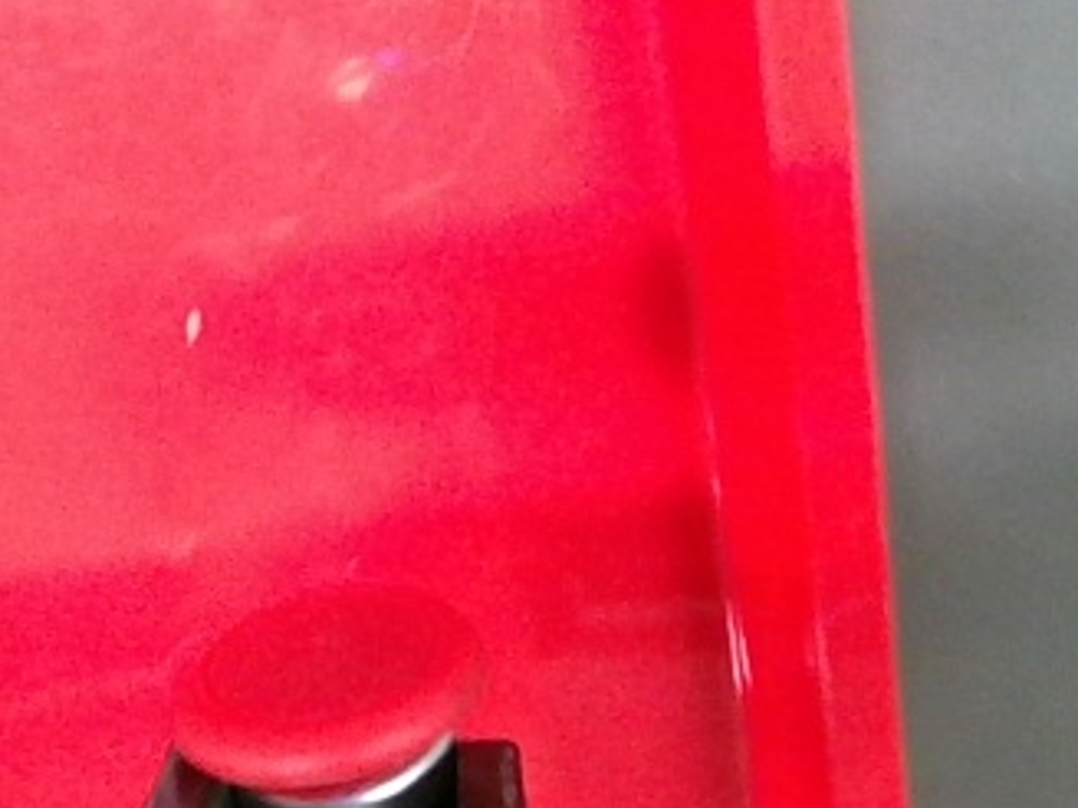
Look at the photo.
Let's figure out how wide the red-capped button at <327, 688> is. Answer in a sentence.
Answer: To grasp the red-capped button at <327, 688>, the gripper must open about 3.4 cm.
